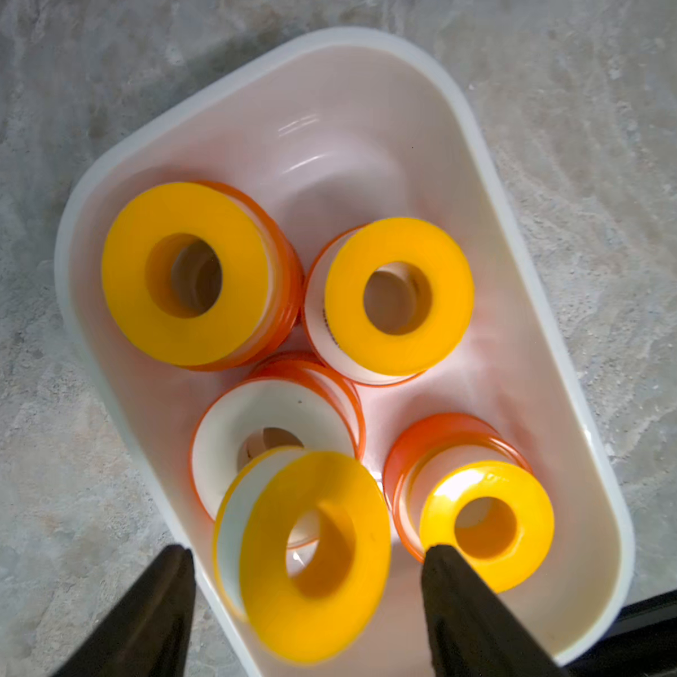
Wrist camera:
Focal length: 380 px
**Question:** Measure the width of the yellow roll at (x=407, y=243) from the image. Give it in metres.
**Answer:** 0.058m wide.

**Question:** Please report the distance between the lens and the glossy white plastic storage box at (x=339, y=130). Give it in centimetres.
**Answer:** 18.1cm or so.

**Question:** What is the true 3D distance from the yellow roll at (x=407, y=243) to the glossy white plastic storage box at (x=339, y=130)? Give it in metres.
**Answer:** Around 0.071m, point to point.

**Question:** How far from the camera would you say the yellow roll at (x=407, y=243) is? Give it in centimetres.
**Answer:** Around 14.8cm.

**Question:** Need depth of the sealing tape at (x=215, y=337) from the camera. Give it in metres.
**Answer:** 0.135m or so.

